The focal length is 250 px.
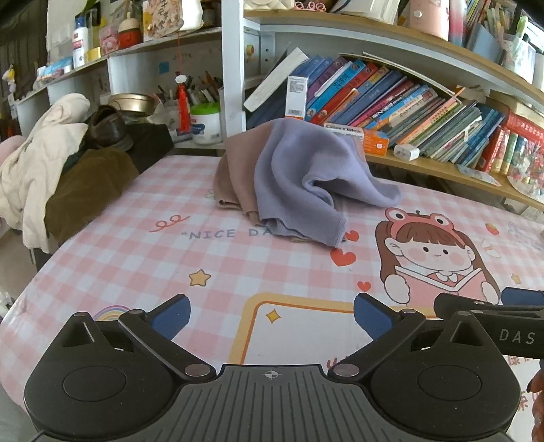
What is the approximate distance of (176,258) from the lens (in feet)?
0.990

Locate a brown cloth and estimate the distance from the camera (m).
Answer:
(85, 190), 0.352 m

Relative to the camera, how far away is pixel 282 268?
0.967ft

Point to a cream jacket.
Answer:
[30, 163]

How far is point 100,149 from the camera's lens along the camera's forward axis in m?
0.416

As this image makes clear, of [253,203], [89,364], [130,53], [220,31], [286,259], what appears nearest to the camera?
[89,364]

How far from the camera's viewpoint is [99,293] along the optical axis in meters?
0.250

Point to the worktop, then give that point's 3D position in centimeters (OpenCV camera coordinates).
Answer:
(143, 259), at (-16.8, 3.2, 29.9)

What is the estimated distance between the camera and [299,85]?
0.443m

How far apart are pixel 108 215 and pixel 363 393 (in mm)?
452

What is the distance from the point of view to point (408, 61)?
50.8 centimetres

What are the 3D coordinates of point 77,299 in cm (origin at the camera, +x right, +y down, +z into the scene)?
(-24.2, 7.9, 23.8)

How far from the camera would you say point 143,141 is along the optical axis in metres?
0.505

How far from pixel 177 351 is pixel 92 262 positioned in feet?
1.026

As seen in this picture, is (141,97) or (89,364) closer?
(89,364)

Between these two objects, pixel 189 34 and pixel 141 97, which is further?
pixel 141 97

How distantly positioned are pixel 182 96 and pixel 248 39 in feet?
0.754

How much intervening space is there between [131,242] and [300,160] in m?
0.270

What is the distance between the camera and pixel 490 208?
433 mm

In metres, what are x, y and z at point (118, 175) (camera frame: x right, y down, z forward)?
(-0.284, -0.108, 0.398)
